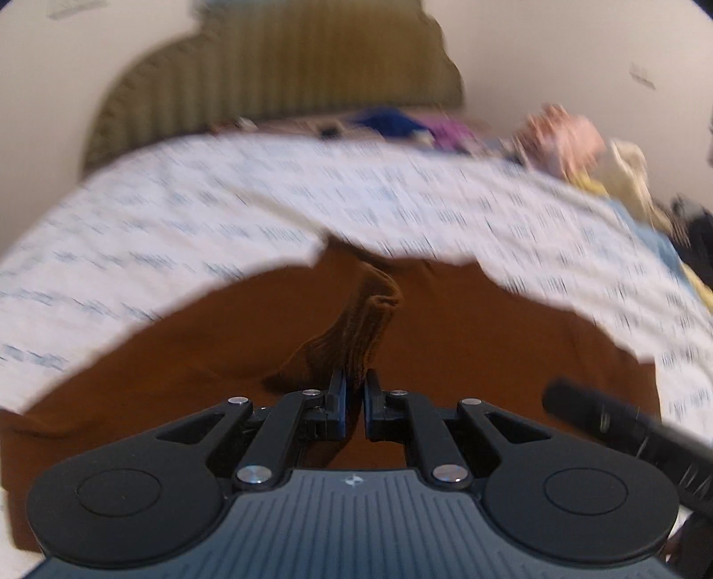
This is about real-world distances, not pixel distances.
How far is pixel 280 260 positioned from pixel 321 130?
28.48 inches

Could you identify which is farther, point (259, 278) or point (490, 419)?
point (259, 278)

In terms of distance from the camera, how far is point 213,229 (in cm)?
32.4

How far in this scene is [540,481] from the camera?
5.0 cm

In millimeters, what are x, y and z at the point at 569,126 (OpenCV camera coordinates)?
(678, -525, 777)

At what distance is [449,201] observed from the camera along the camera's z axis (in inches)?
17.38

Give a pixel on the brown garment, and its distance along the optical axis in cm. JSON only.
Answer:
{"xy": [468, 356], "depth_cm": 23.5}

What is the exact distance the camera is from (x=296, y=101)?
103.7cm

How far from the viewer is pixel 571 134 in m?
0.758

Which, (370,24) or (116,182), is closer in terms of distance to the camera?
(116,182)

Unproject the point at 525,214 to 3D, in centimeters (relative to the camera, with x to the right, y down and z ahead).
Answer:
(27.1, -12.7, 46.2)

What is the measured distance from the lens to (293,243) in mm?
328

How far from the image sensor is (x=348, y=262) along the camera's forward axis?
30.1cm

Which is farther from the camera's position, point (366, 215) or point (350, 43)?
point (350, 43)

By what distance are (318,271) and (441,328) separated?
115 mm

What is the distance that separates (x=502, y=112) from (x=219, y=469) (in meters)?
2.312

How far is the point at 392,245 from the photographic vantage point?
0.349 m

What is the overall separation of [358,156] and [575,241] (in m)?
0.376
